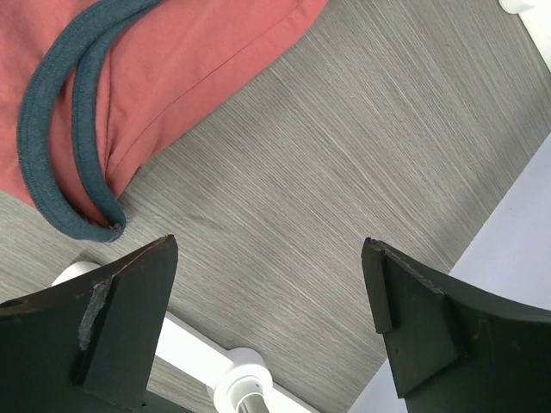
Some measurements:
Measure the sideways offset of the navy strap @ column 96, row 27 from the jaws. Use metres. 0.117 metres left.
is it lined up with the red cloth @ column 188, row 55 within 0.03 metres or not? Nope.
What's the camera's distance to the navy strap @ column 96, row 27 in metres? 0.220 metres.
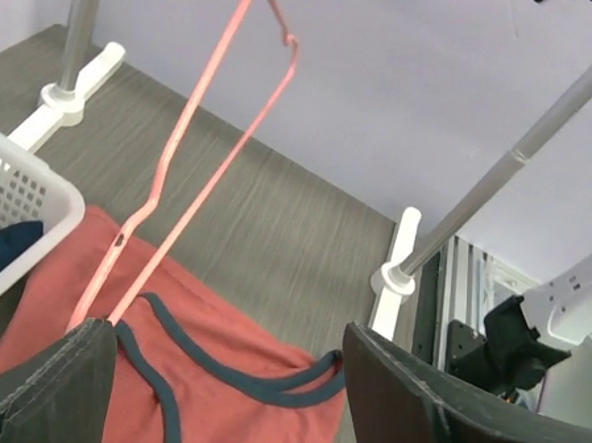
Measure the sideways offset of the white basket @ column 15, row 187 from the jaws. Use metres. 0.212 metres left.
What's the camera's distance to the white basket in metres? 0.500 metres.
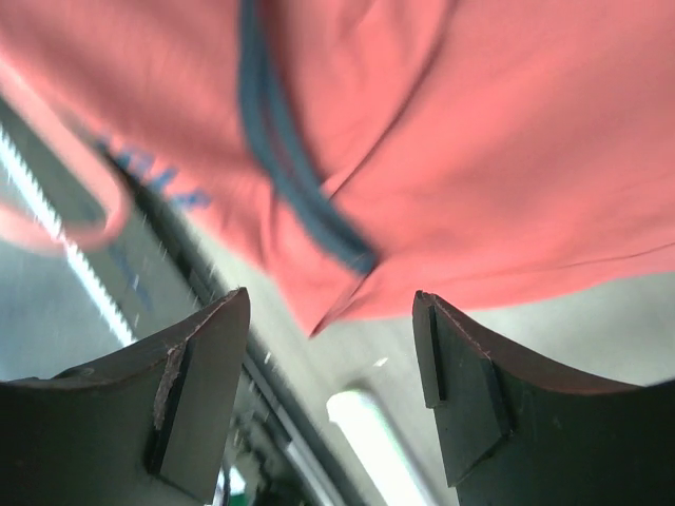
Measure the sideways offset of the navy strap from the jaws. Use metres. 0.047 metres left.
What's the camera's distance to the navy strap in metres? 0.303 metres.
